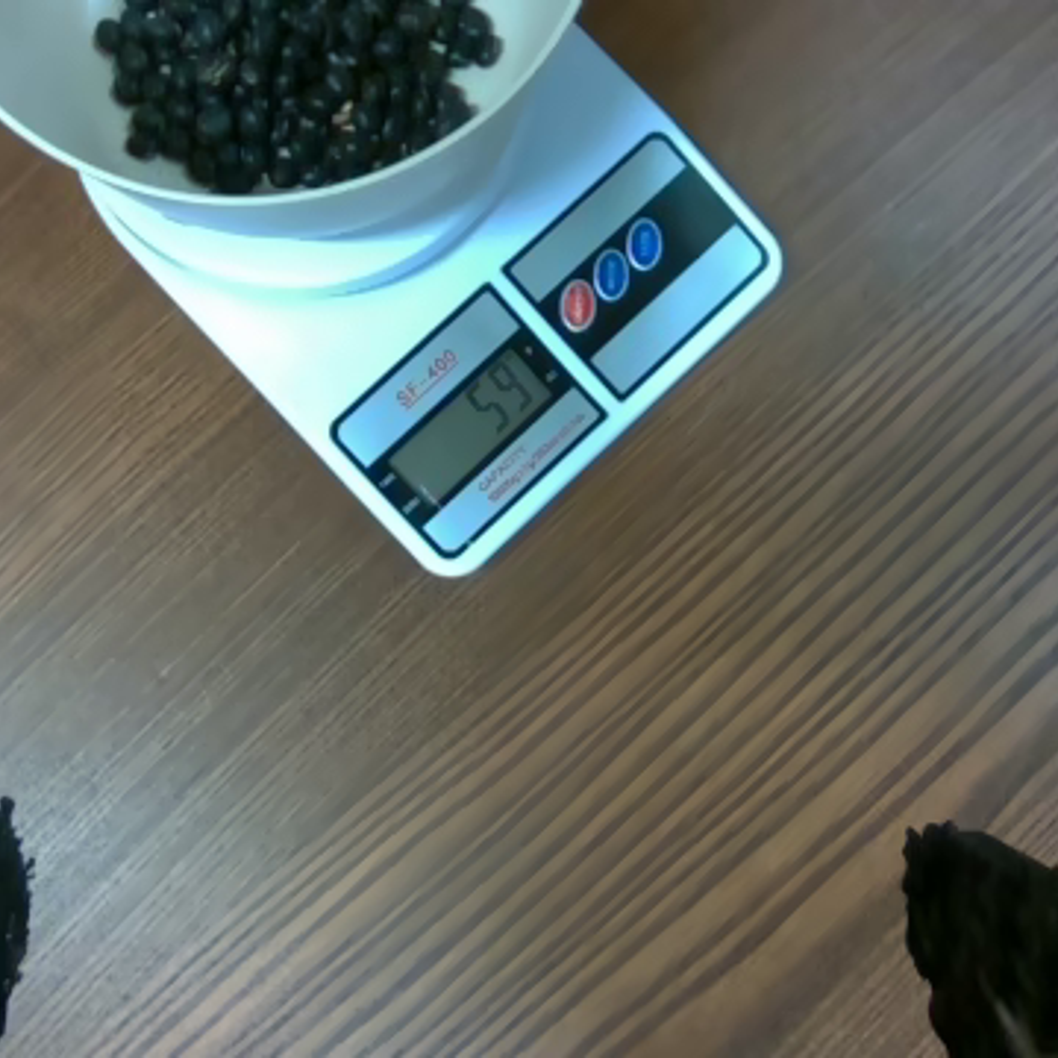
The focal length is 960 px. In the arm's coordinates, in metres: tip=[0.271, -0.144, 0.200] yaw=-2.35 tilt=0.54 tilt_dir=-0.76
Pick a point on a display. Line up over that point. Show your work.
Display: pixel (495, 407)
Going straight down, the gripper lands at: (494, 692)
Error right in the picture ≈ -0.001 m
Error up in the picture ≈ 0.088 m
Picture right, in the arm's axes = (cos(yaw), sin(yaw)) = (cos(-2.35), sin(-2.35)) = (-0.703, -0.711)
Picture up, in the arm's axes = (-sin(yaw), cos(yaw)) = (0.711, -0.703)
Move = error right × picture right + error up × picture up = -0.001 × (-0.703, -0.711) + 0.088 × (0.711, -0.703) = (0.063, -0.061) m
Target = tip + move = (0.271, -0.144) + (0.063, -0.061) = (0.334, -0.205) m
Length of the move = √(0.063² + (-0.061)²) = 0.088 m
Lined up before the move (within 0.02 m)? 0.088 ≥ 0.02, so no
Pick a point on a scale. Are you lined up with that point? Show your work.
Scale: pixel (695, 280)
Going straight down, the gripper lands at: (494, 692)
Error right in the picture ≈ 0.061 m
Error up in the picture ≈ 0.130 m
Picture right, in the arm's axes = (cos(yaw), sin(yaw)) = (cos(-2.35), sin(-2.35)) = (-0.703, -0.711)
Picture up, in the arm's axes = (-sin(yaw), cos(yaw)) = (0.711, -0.703)
Move = error right × picture right + error up × picture up = 0.061 × (-0.703, -0.711) + 0.130 × (0.711, -0.703) = (0.050, -0.135) m
Target = tip + move = (0.271, -0.144) + (0.050, -0.135) = (0.321, -0.279) m
Length of the move = √(0.050² + (-0.135)²) = 0.144 m
Lined up (within 0.02 m)? 0.144 ≥ 0.02, so no
